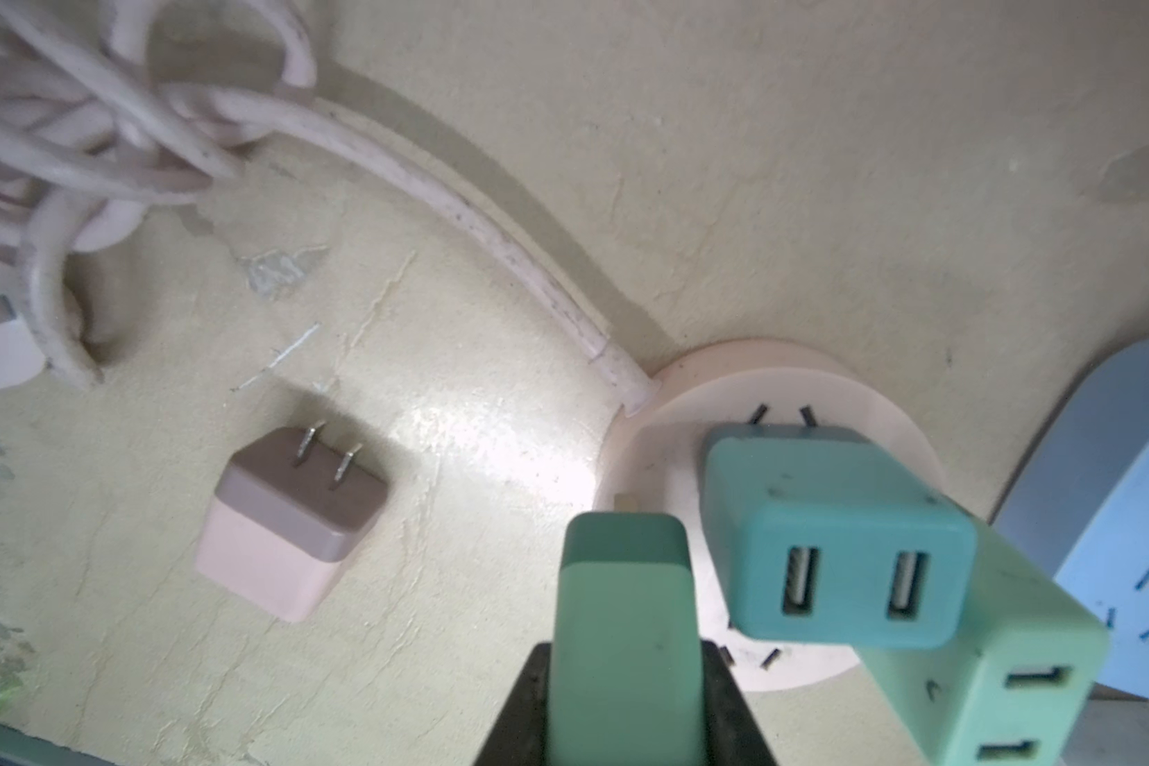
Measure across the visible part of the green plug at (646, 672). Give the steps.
Physical size ≈ 2.5 cm
Endpoints: (547, 672), (703, 672)
Apparent size = 703 - 547 = 156 px
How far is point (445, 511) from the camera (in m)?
0.166
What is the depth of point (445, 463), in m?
0.160
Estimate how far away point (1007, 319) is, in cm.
13.7
